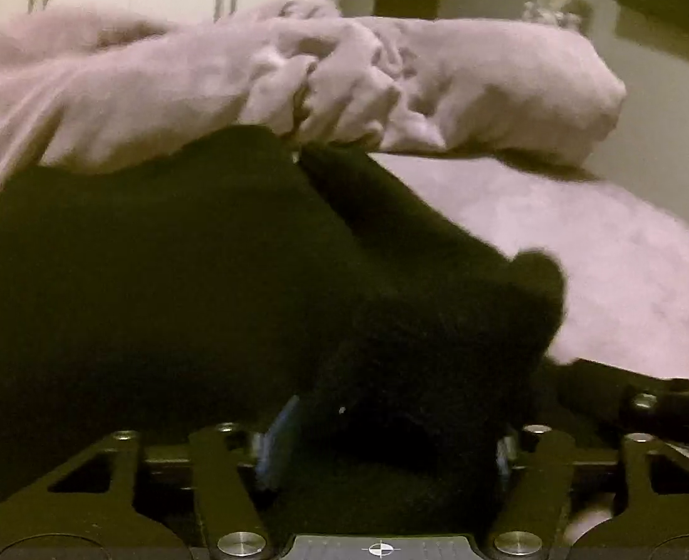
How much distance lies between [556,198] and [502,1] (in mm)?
2109

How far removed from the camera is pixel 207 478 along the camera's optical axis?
8.0cm

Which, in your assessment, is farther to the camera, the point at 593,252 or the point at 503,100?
the point at 503,100

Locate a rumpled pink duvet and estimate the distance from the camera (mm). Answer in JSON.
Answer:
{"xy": [96, 88], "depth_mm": 356}

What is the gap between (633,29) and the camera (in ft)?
4.63

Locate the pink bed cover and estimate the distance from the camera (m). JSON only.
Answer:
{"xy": [659, 270], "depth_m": 0.371}

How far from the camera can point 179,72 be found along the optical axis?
1.315 feet

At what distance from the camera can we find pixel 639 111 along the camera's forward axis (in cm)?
150.7

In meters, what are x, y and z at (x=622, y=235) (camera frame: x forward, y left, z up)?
(0.424, -0.286, 0.048)

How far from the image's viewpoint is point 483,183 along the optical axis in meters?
0.47

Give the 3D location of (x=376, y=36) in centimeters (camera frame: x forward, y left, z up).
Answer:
(56.2, -3.7, 32.2)

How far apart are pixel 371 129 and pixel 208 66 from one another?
0.20 m

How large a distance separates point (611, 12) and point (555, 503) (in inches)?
82.62

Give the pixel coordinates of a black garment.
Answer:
(158, 289)

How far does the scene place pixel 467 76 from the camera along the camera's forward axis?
499 millimetres

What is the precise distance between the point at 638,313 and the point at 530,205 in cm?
17.8

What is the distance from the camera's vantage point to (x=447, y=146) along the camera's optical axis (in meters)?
0.54

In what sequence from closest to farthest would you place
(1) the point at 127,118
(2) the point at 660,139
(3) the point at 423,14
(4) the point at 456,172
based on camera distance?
1. (1) the point at 127,118
2. (4) the point at 456,172
3. (2) the point at 660,139
4. (3) the point at 423,14

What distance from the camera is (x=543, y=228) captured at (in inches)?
16.02

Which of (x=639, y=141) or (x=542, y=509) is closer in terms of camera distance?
(x=542, y=509)
